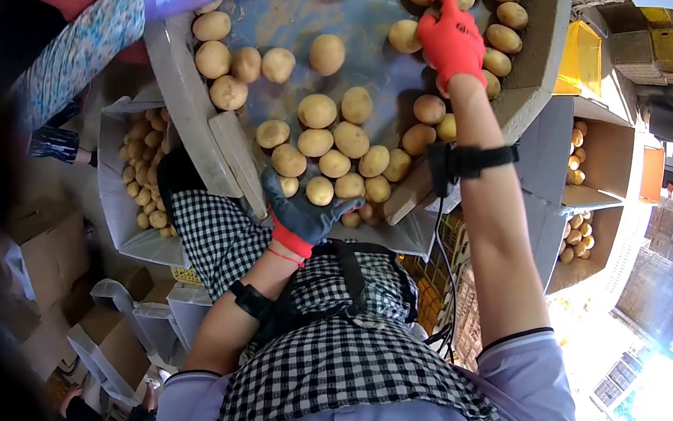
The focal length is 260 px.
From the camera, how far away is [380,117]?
1.344 ft

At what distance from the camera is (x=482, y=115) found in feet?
0.780

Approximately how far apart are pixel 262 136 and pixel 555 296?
0.776 metres

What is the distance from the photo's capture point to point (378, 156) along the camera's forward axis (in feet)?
1.303

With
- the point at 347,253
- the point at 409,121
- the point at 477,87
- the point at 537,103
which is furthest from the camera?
the point at 347,253

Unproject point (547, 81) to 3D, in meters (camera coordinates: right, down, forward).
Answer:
(0.315, -0.189, 0.262)

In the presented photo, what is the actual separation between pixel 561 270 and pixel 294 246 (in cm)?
76.7

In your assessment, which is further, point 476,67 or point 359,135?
point 359,135

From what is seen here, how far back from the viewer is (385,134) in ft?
1.411

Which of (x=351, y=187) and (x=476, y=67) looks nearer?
(x=476, y=67)

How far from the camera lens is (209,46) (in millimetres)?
290

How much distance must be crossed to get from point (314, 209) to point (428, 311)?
816 millimetres

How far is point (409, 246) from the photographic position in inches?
25.68

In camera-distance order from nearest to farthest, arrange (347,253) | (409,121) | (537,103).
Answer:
(537,103)
(409,121)
(347,253)

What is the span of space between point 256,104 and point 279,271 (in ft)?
0.849

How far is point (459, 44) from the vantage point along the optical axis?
0.234m

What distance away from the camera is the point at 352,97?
1.176 feet

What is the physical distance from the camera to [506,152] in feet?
0.802

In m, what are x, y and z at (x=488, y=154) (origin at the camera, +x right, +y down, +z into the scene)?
(0.163, -0.058, 0.244)

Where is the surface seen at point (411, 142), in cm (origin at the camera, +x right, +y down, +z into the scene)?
(11.8, -10.8, 39.5)

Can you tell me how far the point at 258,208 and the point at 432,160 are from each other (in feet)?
0.818

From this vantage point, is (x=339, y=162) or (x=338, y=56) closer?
(x=338, y=56)

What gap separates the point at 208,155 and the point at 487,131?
0.333 meters
